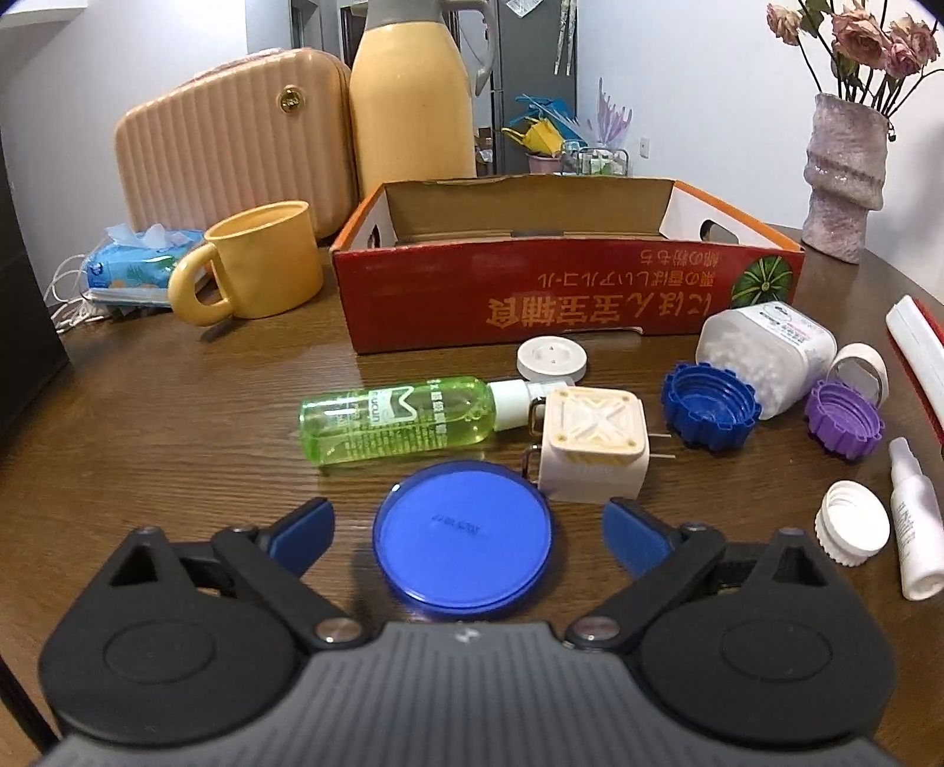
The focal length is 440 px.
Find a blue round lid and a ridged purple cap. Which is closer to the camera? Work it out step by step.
Blue round lid: pixel (464, 531), depth ≈ 15.5 cm
Ridged purple cap: pixel (847, 424), depth ≈ 18.2 cm
Compare the depths: 15.5 < 18.2
Closer to the camera: blue round lid
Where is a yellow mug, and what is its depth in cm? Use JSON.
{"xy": [264, 251], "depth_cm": 30.2}
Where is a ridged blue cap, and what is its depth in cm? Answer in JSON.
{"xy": [709, 395], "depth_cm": 21.1}
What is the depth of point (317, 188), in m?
0.421
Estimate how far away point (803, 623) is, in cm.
4.9
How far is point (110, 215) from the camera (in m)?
2.151
